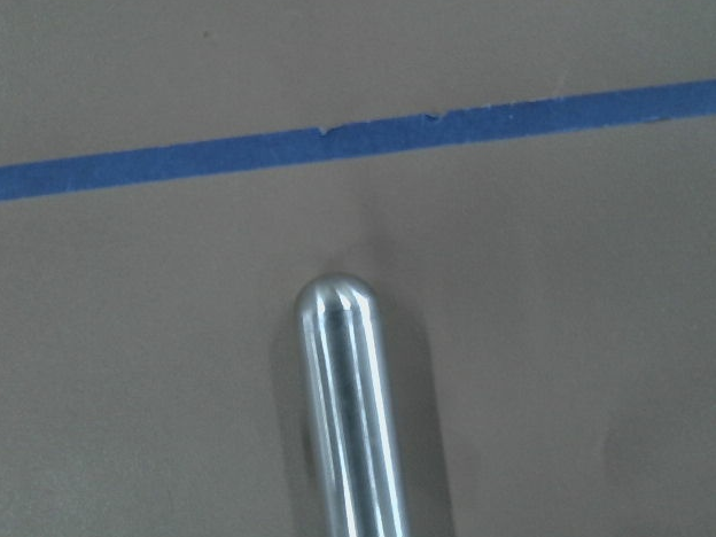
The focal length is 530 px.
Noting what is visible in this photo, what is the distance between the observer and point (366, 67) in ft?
0.500

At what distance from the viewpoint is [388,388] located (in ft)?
0.513

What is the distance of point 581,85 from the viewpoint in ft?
0.501

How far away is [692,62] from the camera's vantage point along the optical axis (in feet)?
0.499

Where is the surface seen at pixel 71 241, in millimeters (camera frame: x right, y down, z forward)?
(-84, -8, 158)

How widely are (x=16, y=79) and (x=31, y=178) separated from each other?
0.028 meters

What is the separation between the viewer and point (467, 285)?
159 mm

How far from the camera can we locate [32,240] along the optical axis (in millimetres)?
158

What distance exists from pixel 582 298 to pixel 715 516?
3.35 inches

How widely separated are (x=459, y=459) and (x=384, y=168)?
9.3 centimetres

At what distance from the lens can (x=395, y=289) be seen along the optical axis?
160 mm

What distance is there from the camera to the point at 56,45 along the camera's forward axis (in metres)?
0.152

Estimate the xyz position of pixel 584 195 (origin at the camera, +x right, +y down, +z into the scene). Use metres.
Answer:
(0.067, -0.021, 0.156)

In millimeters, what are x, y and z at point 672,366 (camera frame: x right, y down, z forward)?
(97, 30, 162)

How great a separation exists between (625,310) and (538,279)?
0.093ft

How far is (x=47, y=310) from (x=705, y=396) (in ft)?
0.664

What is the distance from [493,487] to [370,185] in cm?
10.2

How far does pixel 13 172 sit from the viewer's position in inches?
6.13
